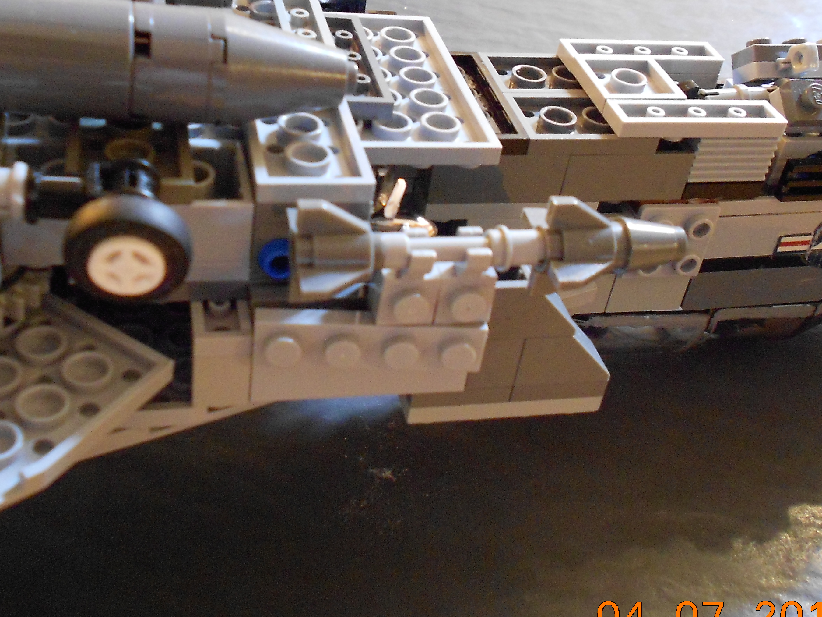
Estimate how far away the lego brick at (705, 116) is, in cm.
17.5
